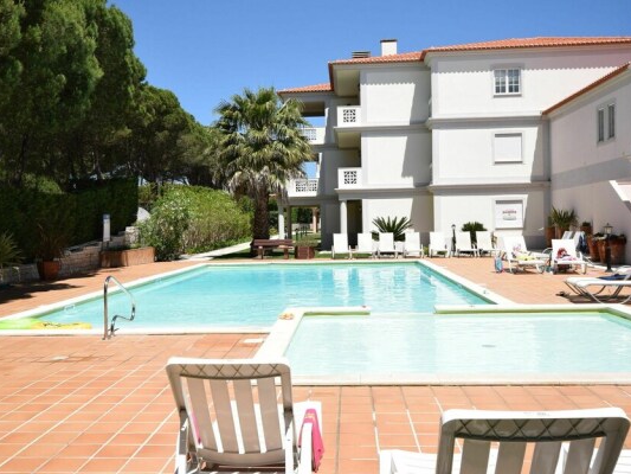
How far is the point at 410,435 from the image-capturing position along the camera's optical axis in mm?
4504

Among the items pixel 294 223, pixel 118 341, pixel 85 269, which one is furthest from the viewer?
pixel 294 223

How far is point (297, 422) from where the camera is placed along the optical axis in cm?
353

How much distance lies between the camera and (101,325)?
1101 cm

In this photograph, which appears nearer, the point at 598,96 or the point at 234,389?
the point at 234,389

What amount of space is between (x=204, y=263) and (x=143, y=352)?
587 inches

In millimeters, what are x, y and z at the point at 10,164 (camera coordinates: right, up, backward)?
(-14083, 3357, -28447)

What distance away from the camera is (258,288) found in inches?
662

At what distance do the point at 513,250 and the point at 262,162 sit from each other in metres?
10.7

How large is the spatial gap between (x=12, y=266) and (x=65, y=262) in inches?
126

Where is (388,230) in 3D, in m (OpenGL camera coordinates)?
(3.20, 0.28, -27.44)

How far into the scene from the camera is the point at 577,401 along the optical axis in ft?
17.6

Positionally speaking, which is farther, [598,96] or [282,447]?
[598,96]

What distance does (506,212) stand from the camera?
27.4 metres

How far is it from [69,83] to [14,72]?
434 cm

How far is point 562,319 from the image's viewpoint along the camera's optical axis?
10137mm

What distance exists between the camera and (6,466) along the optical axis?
13.3 ft

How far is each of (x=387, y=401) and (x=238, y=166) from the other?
66.2 feet

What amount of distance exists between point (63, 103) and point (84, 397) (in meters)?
14.1

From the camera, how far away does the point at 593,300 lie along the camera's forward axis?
11365 millimetres

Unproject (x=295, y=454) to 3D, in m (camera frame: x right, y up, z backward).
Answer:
(-0.11, -1.13, -3.26)

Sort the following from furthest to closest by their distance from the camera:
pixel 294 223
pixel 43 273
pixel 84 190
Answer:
pixel 294 223, pixel 84 190, pixel 43 273

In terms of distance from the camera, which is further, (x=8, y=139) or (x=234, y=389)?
(x=8, y=139)
